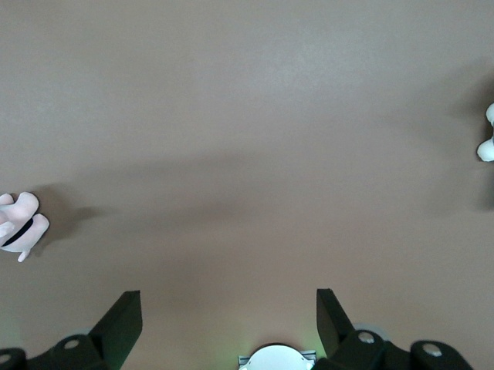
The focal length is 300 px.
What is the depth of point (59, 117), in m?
0.579
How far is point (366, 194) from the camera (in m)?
0.601
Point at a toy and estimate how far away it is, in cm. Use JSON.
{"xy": [23, 227], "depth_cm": 58.9}
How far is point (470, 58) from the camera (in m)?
0.530
